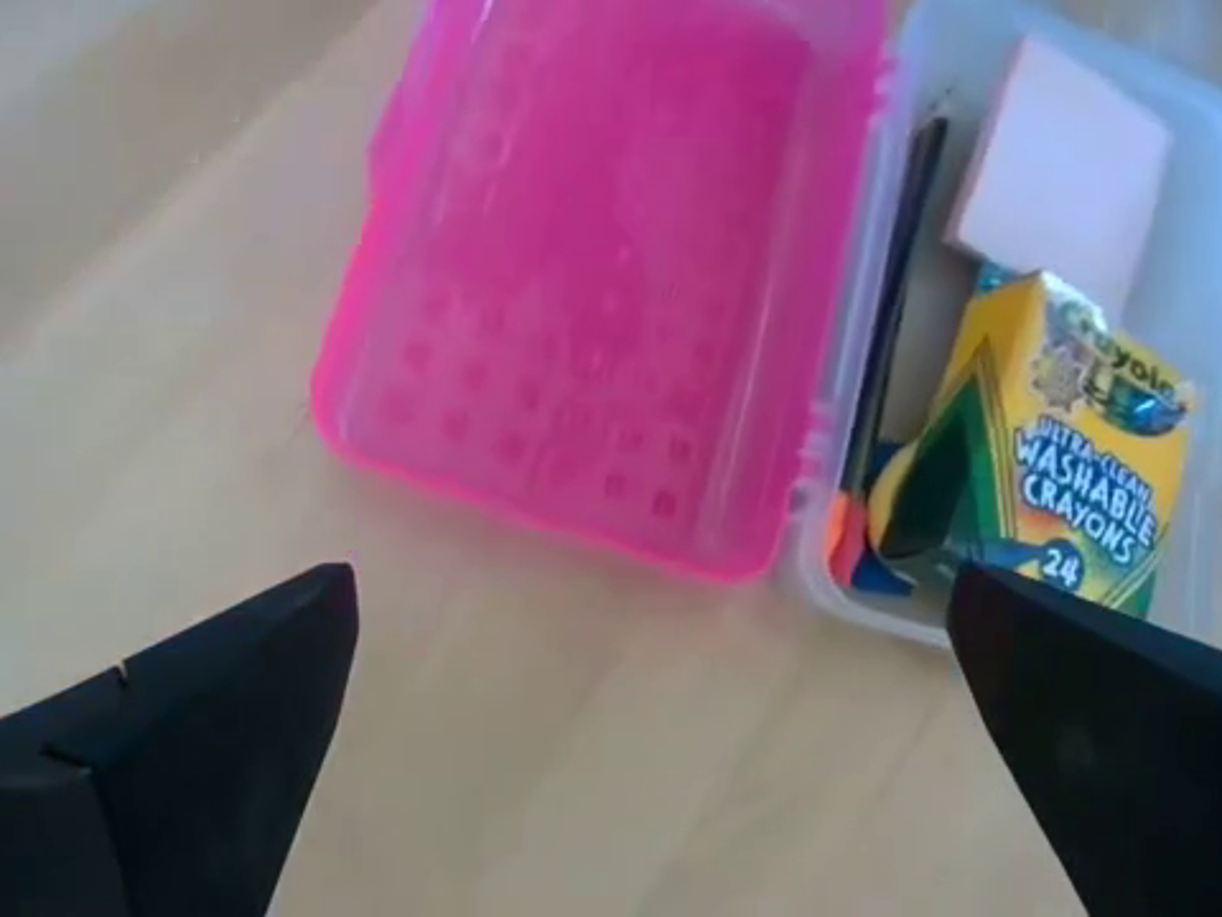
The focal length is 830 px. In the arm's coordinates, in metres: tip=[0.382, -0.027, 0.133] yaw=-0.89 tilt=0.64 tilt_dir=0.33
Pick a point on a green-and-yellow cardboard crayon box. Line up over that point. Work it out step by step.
Green-and-yellow cardboard crayon box: pixel (1032, 485)
Where the gripper would land: (492, 645)
Gap right in the image ≈ 0.142 m
Gap up in the image ≈ 0.042 m
Image right, in the arm's axes = (cos(yaw), sin(yaw)) = (cos(-0.89), sin(-0.89)) = (0.629, -0.777)
Image up, in the arm's axes = (-sin(yaw), cos(yaw)) = (0.777, 0.629)
Move = gap right · image right + gap up · image up = 0.142 · (0.629, -0.777) + 0.042 · (0.777, 0.629) = (0.122, -0.084) m
Goal = tip + move = (0.382, -0.027) + (0.122, -0.084) = (0.504, -0.111) m
Length of the move = √(0.122² + (-0.084)²) = 0.148 m
Lined up before moving (within 0.02 m)? 0.148 ≥ 0.02, so no
